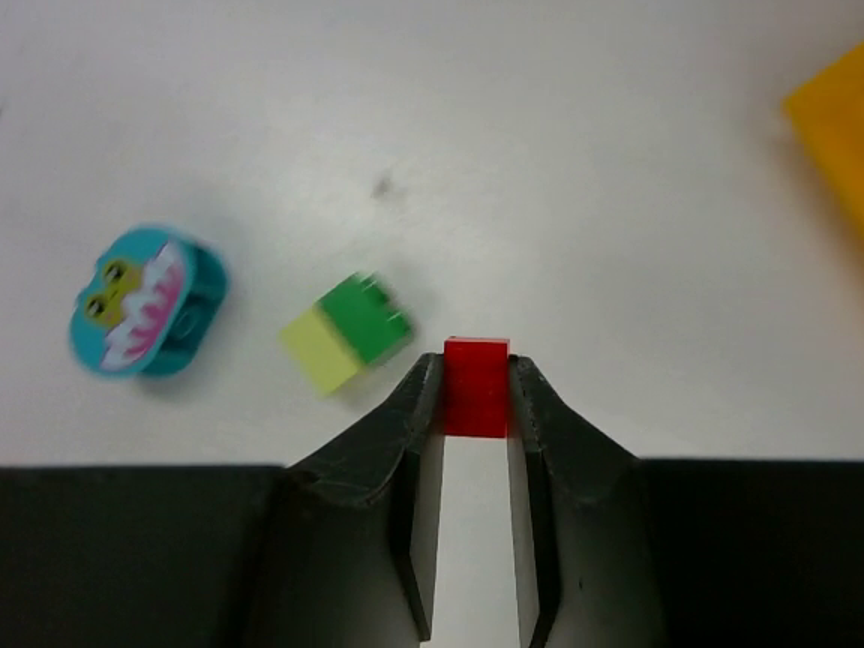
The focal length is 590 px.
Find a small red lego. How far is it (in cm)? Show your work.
Pixel: (474, 362)
Endpoints: (476, 339), (476, 437)
Size in the image = 437 - 339 = 98 px
Actual size ≈ 2.3 cm
Distance from the camera = focal length · actual size / size in the image = 590 · 2.3 / 98 = 13.8 cm
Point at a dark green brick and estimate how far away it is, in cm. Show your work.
Pixel: (371, 324)
Endpoints: (340, 284), (392, 349)
Size in the image = √((392 - 340)² + (349 - 284)²) = 83 px
Actual size ≈ 3.2 cm
Distance from the camera = focal length · actual size / size in the image = 590 · 3.2 / 83 = 22.7 cm
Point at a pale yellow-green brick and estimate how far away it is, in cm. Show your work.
Pixel: (311, 339)
Endpoints: (296, 320), (344, 382)
Size in the image = √((344 - 296)² + (382 - 320)²) = 78 px
Actual size ≈ 3.0 cm
Distance from the camera = focal length · actual size / size in the image = 590 · 3.0 / 78 = 22.7 cm
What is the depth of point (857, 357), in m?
0.247
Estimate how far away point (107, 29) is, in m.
0.278
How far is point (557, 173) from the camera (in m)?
0.262
